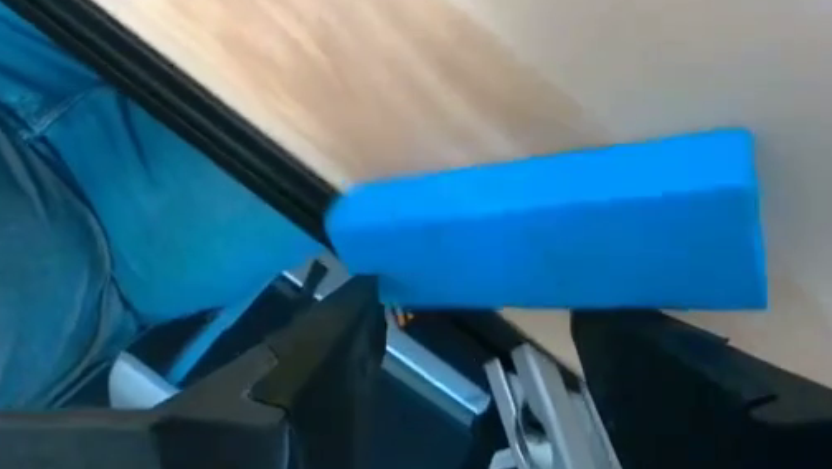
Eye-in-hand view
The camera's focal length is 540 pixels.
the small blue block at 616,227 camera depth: 7.9 cm
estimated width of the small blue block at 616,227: 2.6 cm
